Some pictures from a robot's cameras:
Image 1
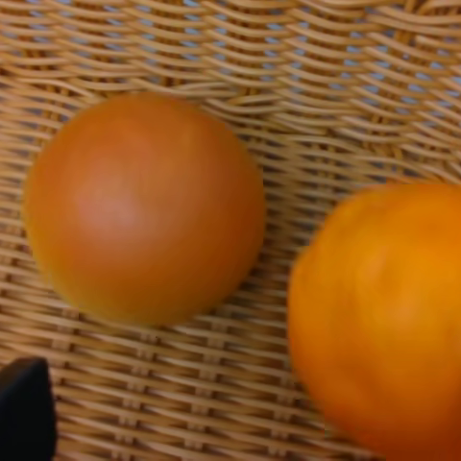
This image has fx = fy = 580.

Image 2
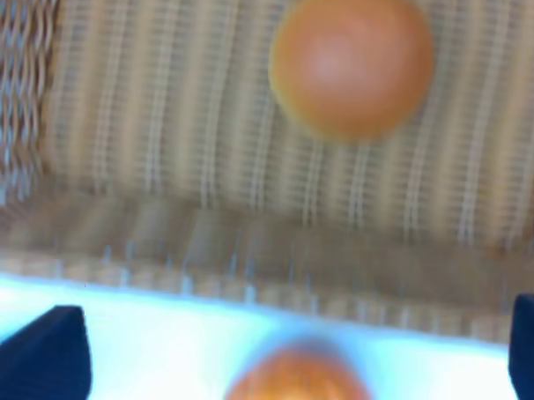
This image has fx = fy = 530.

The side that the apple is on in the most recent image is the right.
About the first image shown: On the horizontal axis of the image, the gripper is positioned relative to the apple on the right.
